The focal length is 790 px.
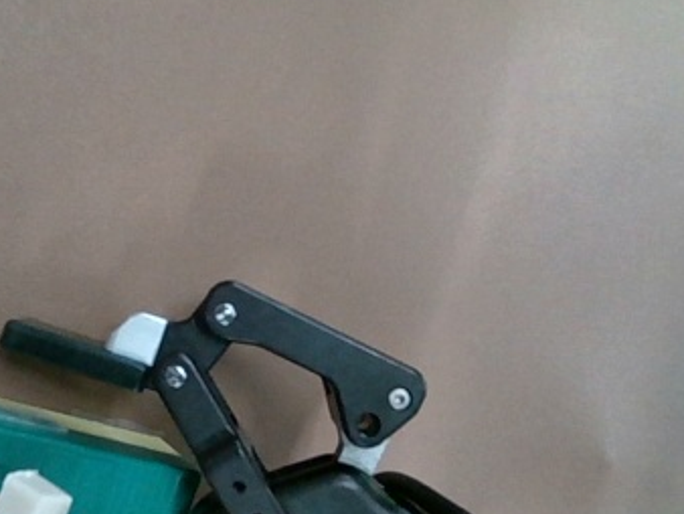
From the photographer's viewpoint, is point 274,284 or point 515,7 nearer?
point 274,284

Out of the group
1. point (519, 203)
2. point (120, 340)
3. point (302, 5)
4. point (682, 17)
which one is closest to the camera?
point (120, 340)

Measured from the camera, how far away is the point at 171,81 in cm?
22.0

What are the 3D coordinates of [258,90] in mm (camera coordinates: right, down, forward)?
(-26, -50, 237)

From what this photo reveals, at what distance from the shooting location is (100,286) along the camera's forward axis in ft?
0.702

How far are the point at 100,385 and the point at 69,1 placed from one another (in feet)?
0.345

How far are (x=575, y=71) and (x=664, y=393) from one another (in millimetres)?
160

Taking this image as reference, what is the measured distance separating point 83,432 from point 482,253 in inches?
6.44

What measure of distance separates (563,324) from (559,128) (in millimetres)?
79

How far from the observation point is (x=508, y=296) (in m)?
0.311

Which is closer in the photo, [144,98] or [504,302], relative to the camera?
[144,98]

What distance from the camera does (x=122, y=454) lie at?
0.636ft

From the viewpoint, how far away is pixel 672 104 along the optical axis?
356 millimetres

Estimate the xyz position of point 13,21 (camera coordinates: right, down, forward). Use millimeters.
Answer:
(-84, -60, 194)

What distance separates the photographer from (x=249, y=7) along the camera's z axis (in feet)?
0.763

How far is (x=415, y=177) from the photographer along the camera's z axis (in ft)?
0.907

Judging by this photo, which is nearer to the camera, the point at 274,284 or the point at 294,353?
the point at 294,353

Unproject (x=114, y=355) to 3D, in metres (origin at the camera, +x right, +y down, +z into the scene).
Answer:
(-0.056, 0.024, 0.186)

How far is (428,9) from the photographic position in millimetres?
272

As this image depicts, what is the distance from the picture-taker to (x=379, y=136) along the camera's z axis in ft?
0.872

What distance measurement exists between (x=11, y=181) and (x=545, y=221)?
0.670 ft

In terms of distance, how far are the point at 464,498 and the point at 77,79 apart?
0.213 meters

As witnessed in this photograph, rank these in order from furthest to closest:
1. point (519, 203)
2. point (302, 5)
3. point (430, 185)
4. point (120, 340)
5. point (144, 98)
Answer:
point (519, 203)
point (430, 185)
point (302, 5)
point (144, 98)
point (120, 340)
